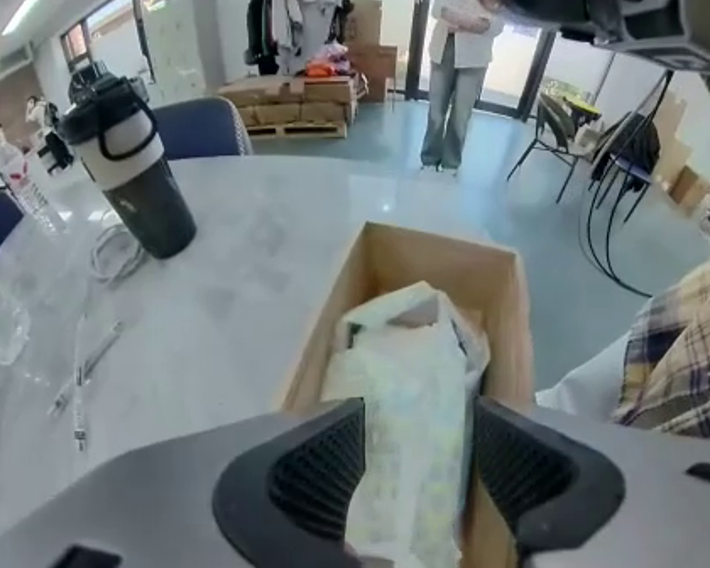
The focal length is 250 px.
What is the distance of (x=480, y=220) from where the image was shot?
141.8 cm

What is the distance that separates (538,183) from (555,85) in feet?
7.058

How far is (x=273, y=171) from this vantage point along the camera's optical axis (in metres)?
0.399

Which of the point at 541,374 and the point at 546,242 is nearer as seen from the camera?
the point at 541,374

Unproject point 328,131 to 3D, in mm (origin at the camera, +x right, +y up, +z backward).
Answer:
(-285, 1351, -2115)

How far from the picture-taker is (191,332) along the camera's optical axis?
0.794ft

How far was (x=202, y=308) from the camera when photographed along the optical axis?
0.844ft

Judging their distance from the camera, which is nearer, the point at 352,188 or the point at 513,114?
the point at 352,188

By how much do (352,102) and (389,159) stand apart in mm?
703

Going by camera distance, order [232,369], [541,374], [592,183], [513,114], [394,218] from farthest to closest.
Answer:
[513,114]
[592,183]
[541,374]
[394,218]
[232,369]

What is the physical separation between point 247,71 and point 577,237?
13.551ft

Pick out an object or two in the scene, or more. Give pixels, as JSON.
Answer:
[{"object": "tissue pack", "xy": [409, 421]}, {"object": "holder", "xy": [393, 262]}]

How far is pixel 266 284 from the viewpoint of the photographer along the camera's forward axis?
0.887ft

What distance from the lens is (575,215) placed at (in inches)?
56.35

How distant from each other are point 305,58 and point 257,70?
2.226ft

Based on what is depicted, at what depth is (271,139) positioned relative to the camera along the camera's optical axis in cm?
219.0

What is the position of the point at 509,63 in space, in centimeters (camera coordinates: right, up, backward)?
(174.1, 280.3, -214.7)

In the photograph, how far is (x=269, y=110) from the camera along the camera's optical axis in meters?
2.056
